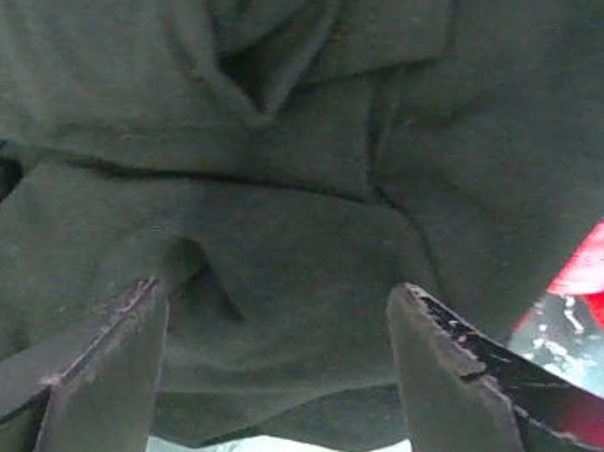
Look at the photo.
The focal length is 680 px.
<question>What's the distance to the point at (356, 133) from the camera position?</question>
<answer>Around 14 centimetres.</answer>
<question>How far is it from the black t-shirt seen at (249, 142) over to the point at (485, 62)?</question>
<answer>Roughly 5 centimetres in a straight line.</answer>
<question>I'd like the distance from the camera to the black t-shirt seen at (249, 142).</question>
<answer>It's roughly 15 centimetres from the lens.</answer>
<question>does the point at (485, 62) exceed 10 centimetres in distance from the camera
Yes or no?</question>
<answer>yes</answer>
